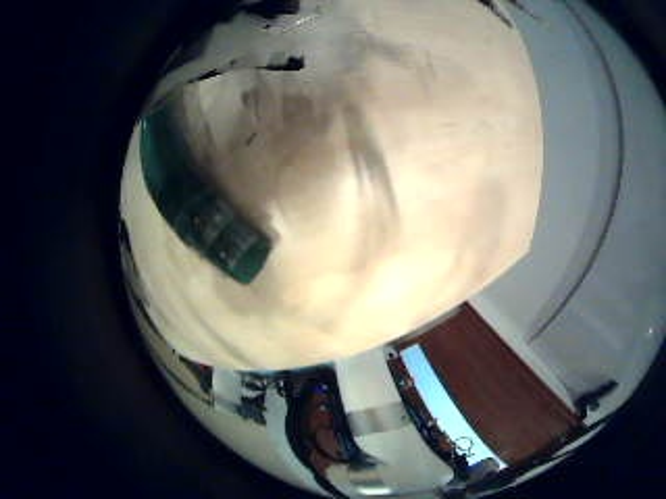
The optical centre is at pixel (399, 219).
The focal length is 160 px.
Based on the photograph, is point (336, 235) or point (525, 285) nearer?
point (336, 235)

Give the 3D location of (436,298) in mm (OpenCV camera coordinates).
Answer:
(43, 95, 174)

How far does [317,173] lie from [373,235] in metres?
0.06

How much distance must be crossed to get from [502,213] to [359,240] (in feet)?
0.53

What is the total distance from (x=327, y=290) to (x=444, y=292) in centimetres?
13.2

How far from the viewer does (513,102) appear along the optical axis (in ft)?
0.37

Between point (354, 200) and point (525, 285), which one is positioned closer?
point (354, 200)

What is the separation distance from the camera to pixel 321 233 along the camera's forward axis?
97 millimetres

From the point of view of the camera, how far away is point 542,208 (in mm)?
529

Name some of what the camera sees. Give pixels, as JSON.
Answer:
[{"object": "green stem", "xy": [205, 208]}]

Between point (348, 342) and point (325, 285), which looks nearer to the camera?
point (325, 285)

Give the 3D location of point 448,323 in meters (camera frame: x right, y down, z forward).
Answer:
(0.461, 0.987, 1.279)

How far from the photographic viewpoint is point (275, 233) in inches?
3.35

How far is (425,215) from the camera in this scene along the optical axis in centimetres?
12.3

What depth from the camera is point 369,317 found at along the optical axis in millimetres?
145

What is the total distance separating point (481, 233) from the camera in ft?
0.53

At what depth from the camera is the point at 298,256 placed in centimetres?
9.6

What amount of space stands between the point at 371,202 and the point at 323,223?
35mm
